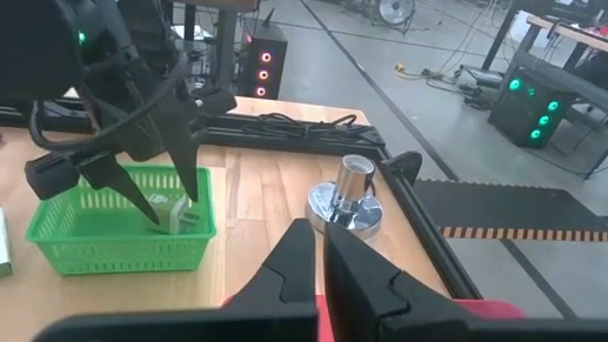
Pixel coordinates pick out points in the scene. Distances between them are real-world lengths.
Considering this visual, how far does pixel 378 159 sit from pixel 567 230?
2.093 metres

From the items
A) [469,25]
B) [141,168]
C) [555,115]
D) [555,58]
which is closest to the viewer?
[141,168]

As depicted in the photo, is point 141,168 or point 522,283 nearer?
point 141,168

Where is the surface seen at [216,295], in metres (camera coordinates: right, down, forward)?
(-0.082, 0.117, 0.352)

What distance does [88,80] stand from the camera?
0.273 metres

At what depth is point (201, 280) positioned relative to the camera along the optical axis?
1.188 feet

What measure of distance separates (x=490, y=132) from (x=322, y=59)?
174.4cm

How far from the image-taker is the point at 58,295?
316mm

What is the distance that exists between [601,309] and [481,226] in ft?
1.960

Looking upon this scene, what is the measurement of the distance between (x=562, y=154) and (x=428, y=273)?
3.366 m

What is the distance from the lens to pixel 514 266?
6.031 feet

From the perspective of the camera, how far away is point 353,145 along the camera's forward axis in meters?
0.614

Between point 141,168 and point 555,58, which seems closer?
point 141,168

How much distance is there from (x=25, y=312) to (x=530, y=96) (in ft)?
11.808

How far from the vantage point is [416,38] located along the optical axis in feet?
15.299

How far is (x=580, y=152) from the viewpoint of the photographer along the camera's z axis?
3063 millimetres

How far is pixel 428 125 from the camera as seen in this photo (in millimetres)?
3138

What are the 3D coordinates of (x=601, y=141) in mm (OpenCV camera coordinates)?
(2167, -213, 2842)

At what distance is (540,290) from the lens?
5.670ft

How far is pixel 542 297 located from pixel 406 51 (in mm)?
3388

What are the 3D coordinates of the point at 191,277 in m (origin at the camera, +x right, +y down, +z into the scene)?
(-0.110, 0.104, 0.362)

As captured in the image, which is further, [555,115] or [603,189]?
[555,115]

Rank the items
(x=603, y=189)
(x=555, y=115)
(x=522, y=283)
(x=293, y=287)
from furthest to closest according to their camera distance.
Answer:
(x=555, y=115) → (x=603, y=189) → (x=522, y=283) → (x=293, y=287)
